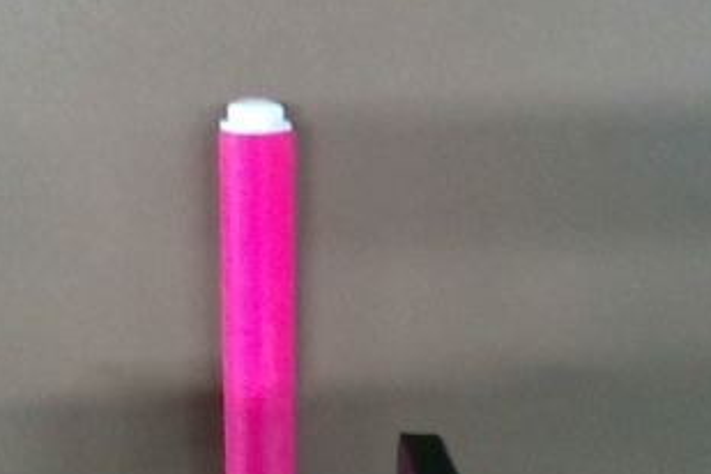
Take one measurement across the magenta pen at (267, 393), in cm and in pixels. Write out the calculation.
Real size ≈ 1.5 cm
Opposite edges: (224, 393), (293, 393)
Apparent size = 293 - 224 = 69 px
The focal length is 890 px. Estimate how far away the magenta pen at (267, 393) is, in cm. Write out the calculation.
Distance from the camera = focal length × real size / apparent size = 890 × 1.5 / 69 = 19.3 cm
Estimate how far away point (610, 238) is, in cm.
19.6
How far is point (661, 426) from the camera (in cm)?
20.1
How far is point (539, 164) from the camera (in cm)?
19.4
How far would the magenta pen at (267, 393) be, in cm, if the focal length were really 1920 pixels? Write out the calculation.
Distance from the camera = focal length × real size / apparent size = 1920 × 1.5 / 69 = 41.7 cm
